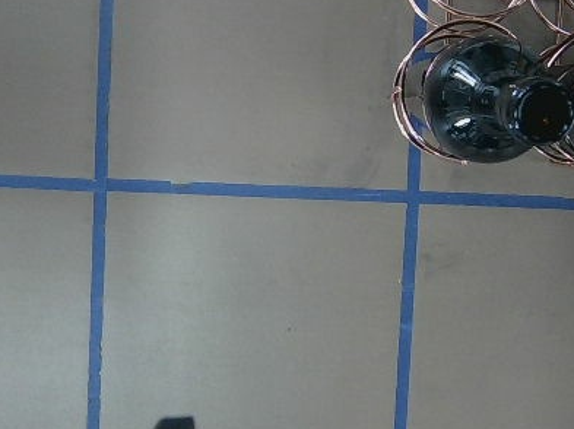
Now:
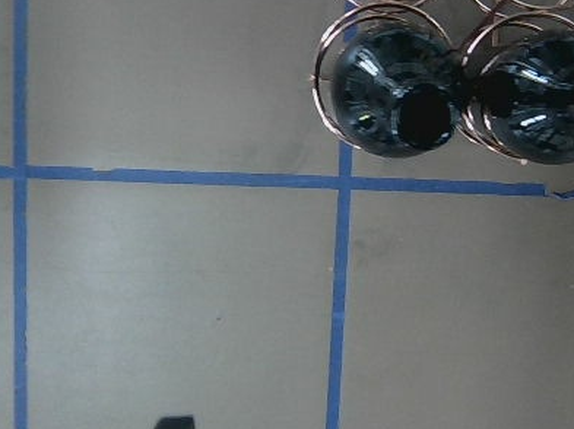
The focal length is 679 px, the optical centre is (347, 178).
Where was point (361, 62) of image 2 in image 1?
[456, 72]
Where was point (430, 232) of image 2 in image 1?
[495, 245]
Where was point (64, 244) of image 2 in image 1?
[141, 255]
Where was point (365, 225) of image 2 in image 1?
[433, 238]
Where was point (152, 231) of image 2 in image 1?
[226, 243]
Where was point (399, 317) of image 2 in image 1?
[465, 329]
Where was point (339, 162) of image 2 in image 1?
[408, 177]
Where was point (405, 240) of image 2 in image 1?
[471, 252]
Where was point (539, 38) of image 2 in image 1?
out of view
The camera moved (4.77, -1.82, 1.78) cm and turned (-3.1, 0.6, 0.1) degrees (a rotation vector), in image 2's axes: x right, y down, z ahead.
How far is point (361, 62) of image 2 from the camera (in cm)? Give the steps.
Match in image 1: (456, 72)
Lens distortion: small
Corrected for the turn = (456, 72) rotated by (3.1, -0.6, -0.1) degrees = (450, 34)
Parallax in x = 450 − 361 = 89 px
Pixels from centre = 450 − 347 = 103 px
Depth = (focal length × move right − pixels from centre × move ahead) / parallax = (679 × 4.77 − 103 × 1.78) / 89 = (3238.83 − 183.34) / 89 = 3055.49 / 89 = 34.3 cm
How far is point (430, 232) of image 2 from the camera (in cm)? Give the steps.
Match in image 1: (495, 245)
Lens distortion: small
Corrected for the turn = (495, 245) rotated by (3.1, -0.6, -0.1) degrees = (487, 208)
Parallax in x = 487 − 430 = 57 px
Pixels from centre = 487 − 347 = 140 px
Depth = (focal length × move right − pixels from centre × move ahead) / parallax = (679 × 4.77 − 140 × 1.78) / 57 = (3238.83 − 249.2) / 57 = 2989.63 / 57 = 52.4 cm
